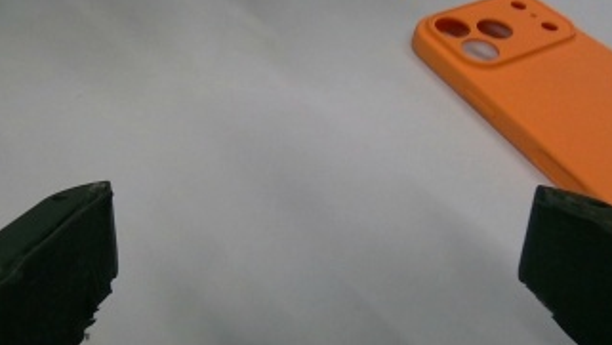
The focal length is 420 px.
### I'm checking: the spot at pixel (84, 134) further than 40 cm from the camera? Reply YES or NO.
NO

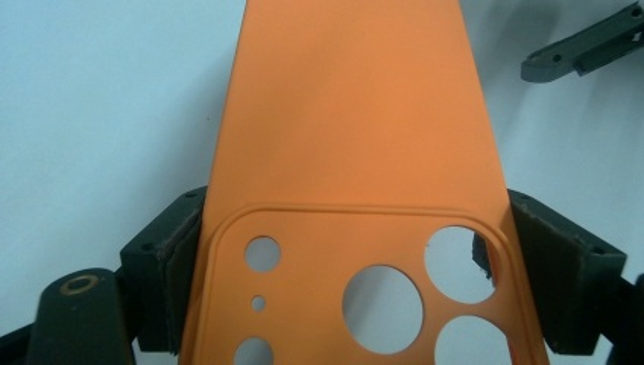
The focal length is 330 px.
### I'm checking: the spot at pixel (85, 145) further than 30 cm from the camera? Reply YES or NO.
NO

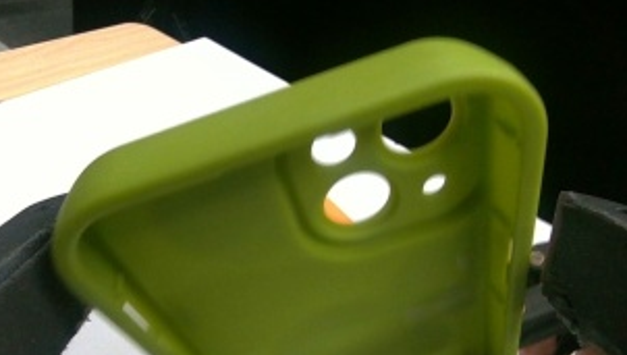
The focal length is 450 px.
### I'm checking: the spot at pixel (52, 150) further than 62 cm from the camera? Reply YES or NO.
NO

